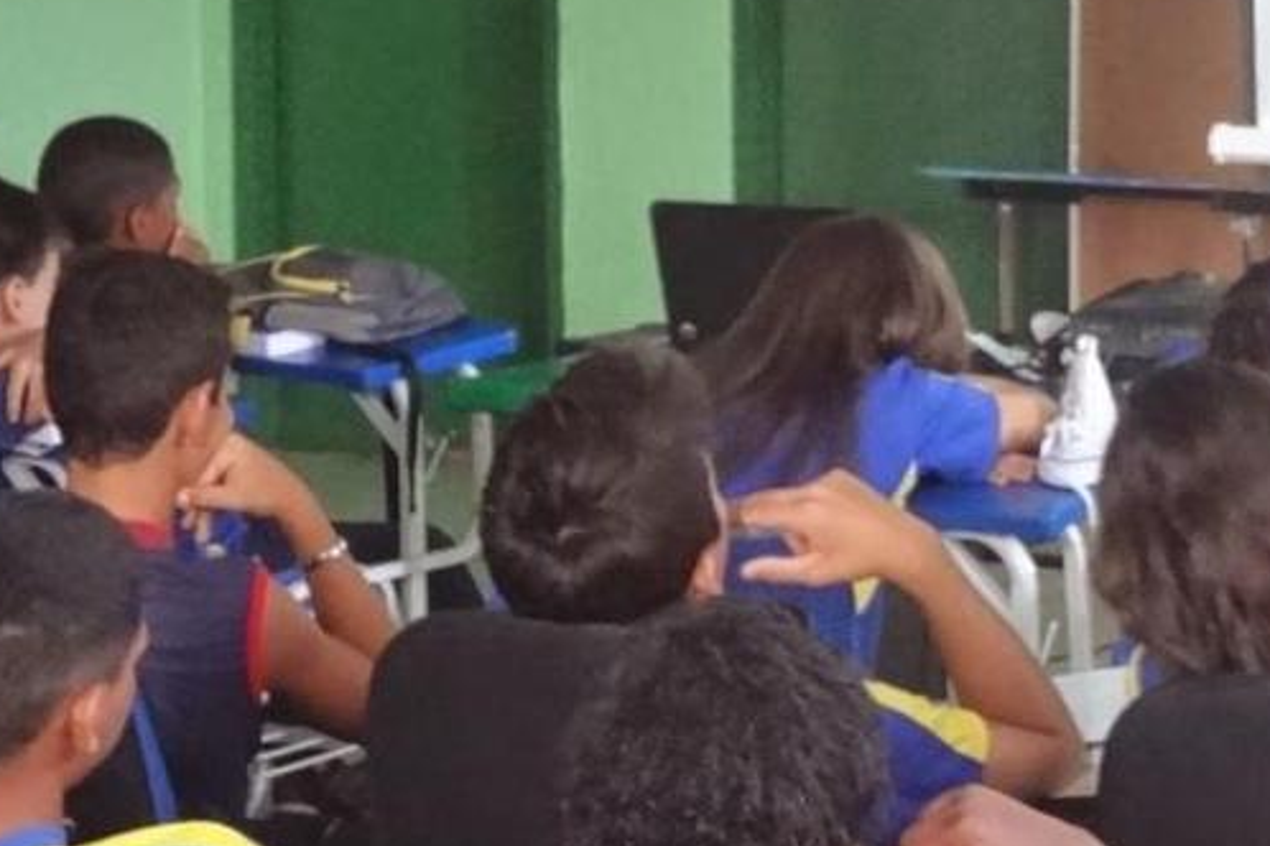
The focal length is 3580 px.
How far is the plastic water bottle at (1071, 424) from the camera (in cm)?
455.9
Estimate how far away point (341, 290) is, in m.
5.477
